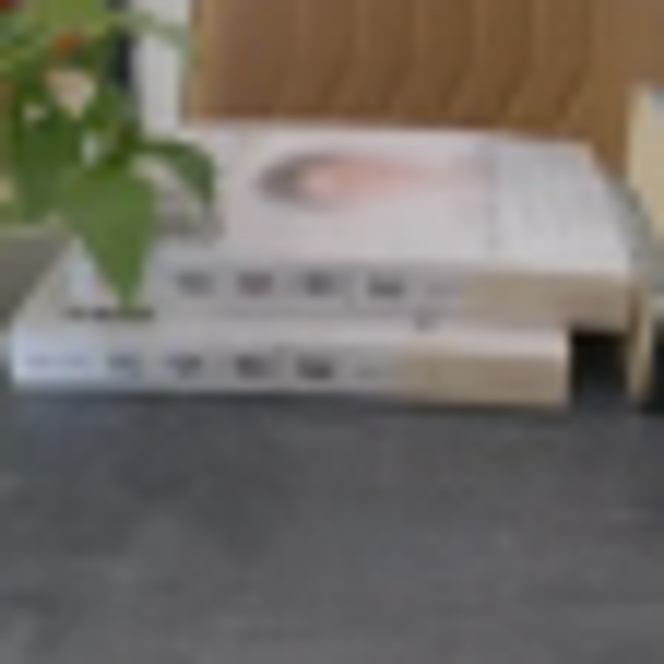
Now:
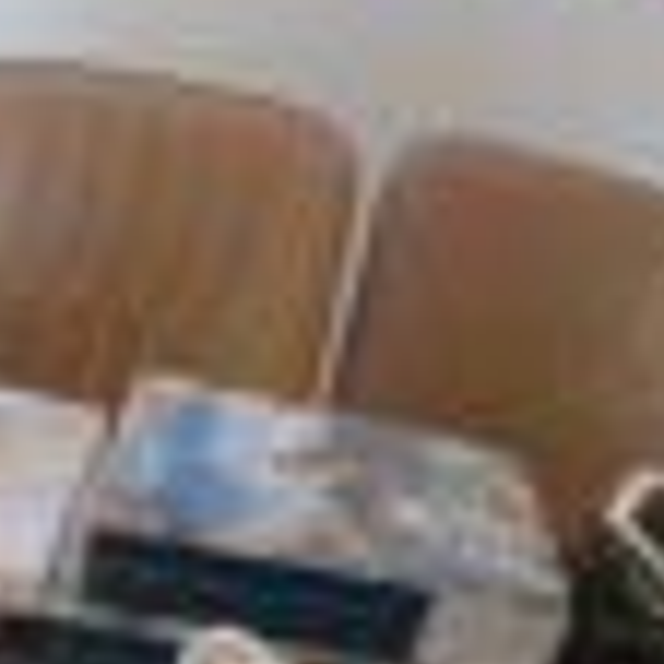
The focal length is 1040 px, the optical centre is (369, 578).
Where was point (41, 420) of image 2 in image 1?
[532, 155]
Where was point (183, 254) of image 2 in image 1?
[525, 47]
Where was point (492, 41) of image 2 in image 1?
out of view
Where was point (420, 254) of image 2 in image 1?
out of view
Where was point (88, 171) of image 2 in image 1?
out of view
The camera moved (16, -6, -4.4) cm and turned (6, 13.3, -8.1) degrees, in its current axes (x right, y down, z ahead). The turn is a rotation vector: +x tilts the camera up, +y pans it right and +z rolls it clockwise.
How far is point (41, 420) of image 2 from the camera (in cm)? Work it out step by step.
Match in image 1: (532, 155)
Lens distortion: too large to triangulate
Depth ≈ 51.3 cm
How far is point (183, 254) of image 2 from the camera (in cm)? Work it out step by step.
Match in image 1: (525, 47)
Lens distortion: too large to triangulate
Depth ≈ 86.9 cm
